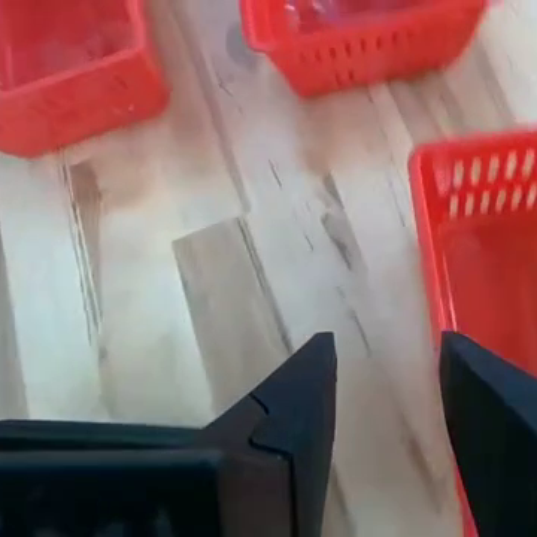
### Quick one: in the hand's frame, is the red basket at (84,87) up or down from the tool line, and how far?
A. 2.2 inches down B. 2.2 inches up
B

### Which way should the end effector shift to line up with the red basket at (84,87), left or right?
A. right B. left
B

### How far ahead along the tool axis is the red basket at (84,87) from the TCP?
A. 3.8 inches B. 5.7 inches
B

